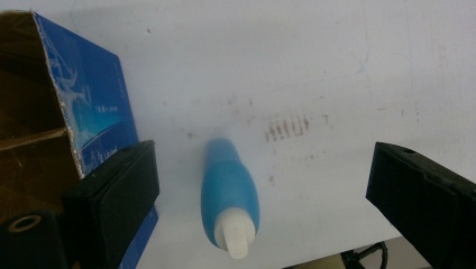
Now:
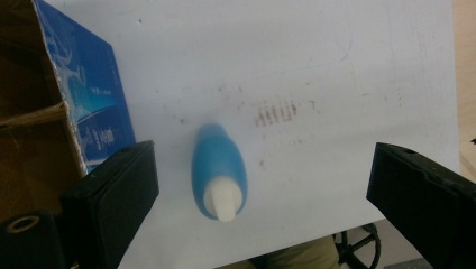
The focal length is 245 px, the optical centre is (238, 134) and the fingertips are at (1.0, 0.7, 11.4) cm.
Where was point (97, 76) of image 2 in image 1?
[103, 93]
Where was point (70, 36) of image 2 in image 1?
[74, 54]
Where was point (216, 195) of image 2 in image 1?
[227, 230]
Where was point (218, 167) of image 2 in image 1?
[230, 197]
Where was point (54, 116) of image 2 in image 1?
[57, 140]
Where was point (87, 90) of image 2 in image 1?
[92, 110]
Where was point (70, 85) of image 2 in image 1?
[74, 109]
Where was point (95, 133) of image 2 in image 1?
[101, 157]
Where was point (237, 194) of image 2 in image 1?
[250, 228]
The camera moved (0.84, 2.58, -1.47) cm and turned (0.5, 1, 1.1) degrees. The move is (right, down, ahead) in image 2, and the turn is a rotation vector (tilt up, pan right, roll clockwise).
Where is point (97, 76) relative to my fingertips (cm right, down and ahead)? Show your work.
In image 1: (103, 93)
Lens distortion: small
With the camera's turn undone = (103, 93) rotated by (-0.5, -1, -1.1) degrees = (97, 97)
Parallax in y = 97 - 76 = 21 px
Pixels from centre = 97 - 134 = -37 px
Depth = (focal length * move down - pixels from centre * move ahead) / parallax = (245 * 2.58 - (-37) * (-1.47)) / 21 = (632.1 - 54.39) / 21 = 577.71 / 21 = 27.5 cm
Right of the camera ≈ -16.0 cm
Down from the camera ≈ -6.6 cm
Offset = (right, down, depth) - fingertips = (-16.0, -6.6, 27.5) - (1.0, 0.7, 11.4) = (-17.0, -7.3, 16.1) cm
If I closed now, would that point be between the fingertips? no
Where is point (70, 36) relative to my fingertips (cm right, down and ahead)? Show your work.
In image 1: (74, 54)
Lens distortion: small
With the camera's turn undone = (74, 54) rotated by (-0.5, -1, -1.1) degrees = (67, 59)
Parallax in y = 59 - 36 = 23 px
Pixels from centre = 59 - 134 = -75 px
Depth = (focal length * move down - pixels from centre * move ahead) / parallax = (245 * 2.58 - (-75) * (-1.47)) / 23 = (632.1 - 110.25) / 23 = 521.85 / 23 = 22.7 cm
Right of the camera ≈ -15.8 cm
Down from the camera ≈ -9.3 cm
Offset = (right, down, depth) - fingertips = (-15.8, -9.3, 22.7) - (1.0, 0.7, 11.4) = (-16.8, -10.0, 11.3) cm
If I closed now, would that point be between the fingertips? no
